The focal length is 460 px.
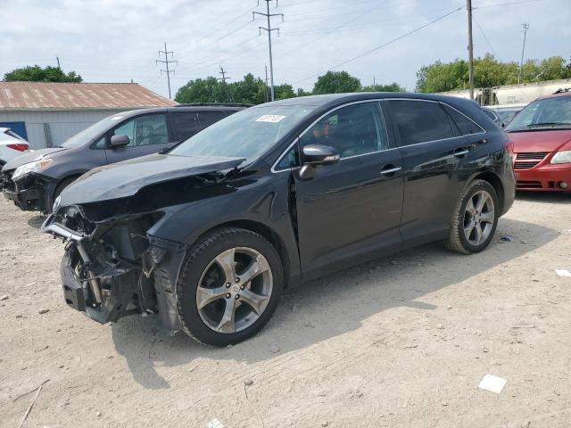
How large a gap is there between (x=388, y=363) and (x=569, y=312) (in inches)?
64.7

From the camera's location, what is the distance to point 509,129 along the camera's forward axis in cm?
864

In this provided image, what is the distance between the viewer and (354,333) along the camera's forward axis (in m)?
3.37

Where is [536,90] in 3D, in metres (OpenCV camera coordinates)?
(16.54, -8.14, 30.53)

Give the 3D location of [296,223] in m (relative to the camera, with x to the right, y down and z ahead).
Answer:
(0.09, 0.07, 3.53)

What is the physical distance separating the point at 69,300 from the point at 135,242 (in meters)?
0.64

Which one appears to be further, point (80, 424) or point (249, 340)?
point (249, 340)

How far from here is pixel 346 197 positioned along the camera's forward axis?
3797mm

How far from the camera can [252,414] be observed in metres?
2.55

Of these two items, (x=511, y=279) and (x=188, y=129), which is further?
(x=188, y=129)

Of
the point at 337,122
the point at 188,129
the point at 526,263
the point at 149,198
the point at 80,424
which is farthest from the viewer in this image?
the point at 188,129

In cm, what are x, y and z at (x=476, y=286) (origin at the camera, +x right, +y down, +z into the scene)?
(170, 65, 412)

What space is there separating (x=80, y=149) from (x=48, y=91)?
2656 cm

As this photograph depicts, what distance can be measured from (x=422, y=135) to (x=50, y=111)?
1026 inches

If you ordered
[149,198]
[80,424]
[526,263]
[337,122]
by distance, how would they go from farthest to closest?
1. [526,263]
2. [337,122]
3. [149,198]
4. [80,424]

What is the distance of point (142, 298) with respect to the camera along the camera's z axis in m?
3.04

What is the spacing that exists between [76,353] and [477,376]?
2.68 metres

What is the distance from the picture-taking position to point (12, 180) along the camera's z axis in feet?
23.5

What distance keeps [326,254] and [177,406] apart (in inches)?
64.8

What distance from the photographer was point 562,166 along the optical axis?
23.8 ft

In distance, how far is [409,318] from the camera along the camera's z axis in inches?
140

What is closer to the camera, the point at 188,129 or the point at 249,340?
the point at 249,340

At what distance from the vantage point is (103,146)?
740 centimetres
